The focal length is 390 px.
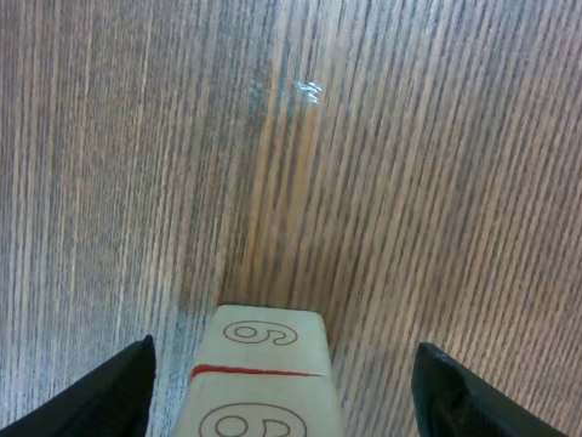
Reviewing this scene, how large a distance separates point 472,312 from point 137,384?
8.6cm

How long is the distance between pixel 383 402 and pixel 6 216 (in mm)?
119

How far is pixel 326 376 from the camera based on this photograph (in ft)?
0.27

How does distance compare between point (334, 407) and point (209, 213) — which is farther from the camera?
point (209, 213)

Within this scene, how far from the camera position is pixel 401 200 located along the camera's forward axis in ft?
0.33

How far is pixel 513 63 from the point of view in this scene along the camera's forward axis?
0.309ft

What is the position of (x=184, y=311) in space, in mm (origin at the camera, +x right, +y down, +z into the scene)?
(-30, 26, 111)

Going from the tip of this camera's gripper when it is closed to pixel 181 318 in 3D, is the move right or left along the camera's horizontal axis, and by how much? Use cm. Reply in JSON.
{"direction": "left", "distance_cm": 2.9}

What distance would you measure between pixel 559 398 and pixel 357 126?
96mm

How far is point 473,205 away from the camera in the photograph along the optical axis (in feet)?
0.33

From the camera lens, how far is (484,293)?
0.11 metres

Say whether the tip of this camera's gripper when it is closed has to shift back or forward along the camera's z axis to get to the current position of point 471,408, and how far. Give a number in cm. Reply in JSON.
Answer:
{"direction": "back", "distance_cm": 2.8}

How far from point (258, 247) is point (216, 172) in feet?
0.07

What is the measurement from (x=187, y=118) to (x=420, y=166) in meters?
0.06

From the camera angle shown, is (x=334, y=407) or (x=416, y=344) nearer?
(x=334, y=407)

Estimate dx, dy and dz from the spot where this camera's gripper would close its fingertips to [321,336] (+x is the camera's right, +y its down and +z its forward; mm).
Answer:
(9, -6, 1)

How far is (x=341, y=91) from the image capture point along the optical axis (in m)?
0.10

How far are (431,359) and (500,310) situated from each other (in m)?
0.04

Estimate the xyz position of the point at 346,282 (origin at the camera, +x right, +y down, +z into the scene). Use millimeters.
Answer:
(15, 17, 107)

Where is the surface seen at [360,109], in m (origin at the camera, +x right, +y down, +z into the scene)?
(0.017, -0.027, 0.098)

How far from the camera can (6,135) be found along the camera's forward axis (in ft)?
0.34

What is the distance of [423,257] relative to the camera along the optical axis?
105 mm

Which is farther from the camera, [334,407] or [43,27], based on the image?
[43,27]

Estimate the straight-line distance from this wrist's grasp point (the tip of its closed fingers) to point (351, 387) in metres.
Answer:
0.03

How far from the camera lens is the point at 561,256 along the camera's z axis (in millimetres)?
104
